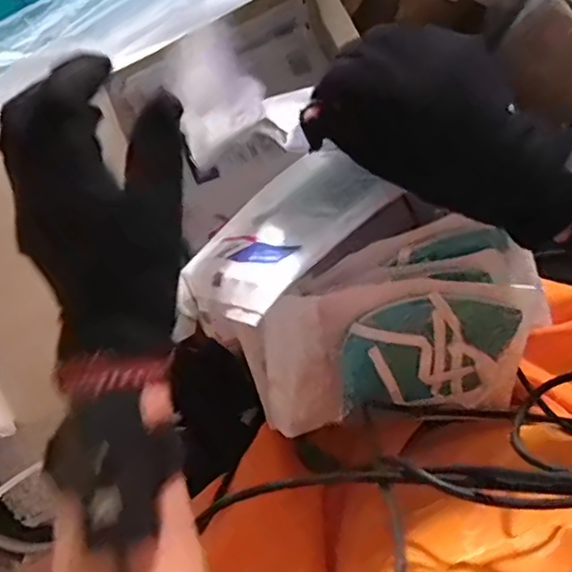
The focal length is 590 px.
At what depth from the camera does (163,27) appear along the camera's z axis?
0.41 metres

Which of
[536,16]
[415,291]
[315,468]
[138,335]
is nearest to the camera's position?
[138,335]

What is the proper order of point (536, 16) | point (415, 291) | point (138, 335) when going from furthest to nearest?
point (536, 16), point (415, 291), point (138, 335)

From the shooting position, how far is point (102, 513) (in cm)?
25.6

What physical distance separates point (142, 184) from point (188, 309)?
0.12 meters

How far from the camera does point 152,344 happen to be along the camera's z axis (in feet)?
1.04

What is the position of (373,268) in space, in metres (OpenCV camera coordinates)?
(0.059, -0.012, 0.403)

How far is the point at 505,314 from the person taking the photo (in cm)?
39.4

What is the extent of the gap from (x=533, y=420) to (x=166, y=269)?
282 millimetres

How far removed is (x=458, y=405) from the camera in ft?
1.44

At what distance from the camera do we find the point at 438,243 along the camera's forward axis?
15.41 inches

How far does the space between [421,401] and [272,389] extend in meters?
0.11

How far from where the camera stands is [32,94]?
0.30 m

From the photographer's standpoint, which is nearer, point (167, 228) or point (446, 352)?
point (167, 228)

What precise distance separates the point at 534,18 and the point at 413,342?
352 millimetres

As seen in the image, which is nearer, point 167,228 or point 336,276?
point 167,228

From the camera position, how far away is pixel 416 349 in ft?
1.33

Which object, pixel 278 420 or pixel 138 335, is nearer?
pixel 138 335

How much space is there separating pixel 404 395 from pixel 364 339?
0.197 ft

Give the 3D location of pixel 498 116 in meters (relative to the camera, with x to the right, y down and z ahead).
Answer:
(0.115, -0.092, 0.319)

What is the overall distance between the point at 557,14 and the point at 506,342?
32.1cm

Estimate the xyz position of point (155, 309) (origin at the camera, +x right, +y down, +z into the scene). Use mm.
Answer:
(-70, 13, 319)

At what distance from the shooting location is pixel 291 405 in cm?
43.6
